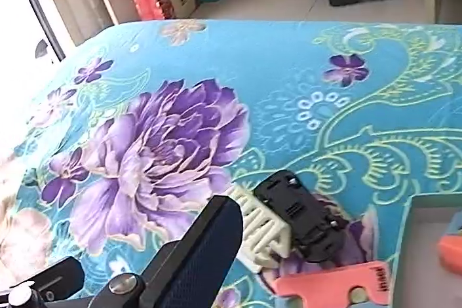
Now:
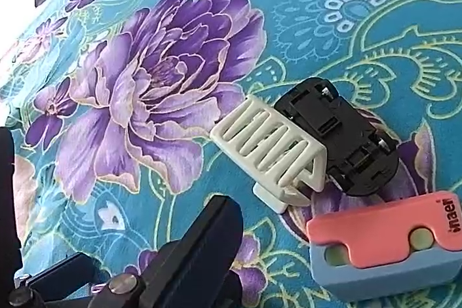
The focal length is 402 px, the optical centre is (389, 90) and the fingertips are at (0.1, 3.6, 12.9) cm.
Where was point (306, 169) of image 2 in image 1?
[275, 240]
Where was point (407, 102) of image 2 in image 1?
[358, 190]
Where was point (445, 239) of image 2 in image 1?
[376, 296]
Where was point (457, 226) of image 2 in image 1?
[385, 287]
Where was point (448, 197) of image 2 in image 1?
[380, 266]
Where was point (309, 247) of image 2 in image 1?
[275, 298]
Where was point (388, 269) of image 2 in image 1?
out of view
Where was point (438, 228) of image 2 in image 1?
[371, 288]
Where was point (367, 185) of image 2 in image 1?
[321, 254]
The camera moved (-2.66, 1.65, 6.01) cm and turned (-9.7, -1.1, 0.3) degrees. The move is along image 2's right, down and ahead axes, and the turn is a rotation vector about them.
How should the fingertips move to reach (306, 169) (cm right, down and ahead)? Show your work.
Match in image 1: (275, 240)
Lens distortion: too large to triangulate
Estimated depth: about 18.0 cm
Right of the camera = (x - centre x) * depth / focal length = (306 - 389) * 18.0 / 402 = -3.7 cm
Down from the camera = (y - centre y) * depth / focal length = (169 - 90) * 18.0 / 402 = 3.5 cm
Offset = (right, down, depth) - fingertips = (-3.7, 3.5, 18.0) - (0.1, 3.6, 12.9) = (-3.8, -0.1, 5.1) cm
Would the fingertips close on that exact spot? no
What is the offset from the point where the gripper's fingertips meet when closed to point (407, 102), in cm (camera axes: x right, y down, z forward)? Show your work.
Match in image 1: (358, 190)
Lens distortion: small
Without the rotation = (358, 190) rotated by (9.7, 1.1, -0.3) degrees = (367, 120)
Disparity in x = 367 - 407 = -40 px
Pixels from centre = 367 - 389 = -22 px
Depth = (focal length * move right - pixels from centre * move ahead) / disparity = (402 * (-2.66) - (-22) * 6.01) / (-40) = (-1069.32 - (-132.22)) / (-40) = -937.1 / (-40) = 23.4 cm
Right of the camera = (x - centre x) * depth / focal length = (407 - 389) * 23.4 / 402 = 1.0 cm
Down from the camera = (y - centre y) * depth / focal length = (102 - 90) * 23.4 / 402 = 0.7 cm
Offset = (right, down, depth) - fingertips = (1.0, 0.7, 23.4) - (0.1, 3.6, 12.9) = (0.9, -2.9, 10.5) cm
Would the fingertips close on that exact spot? no
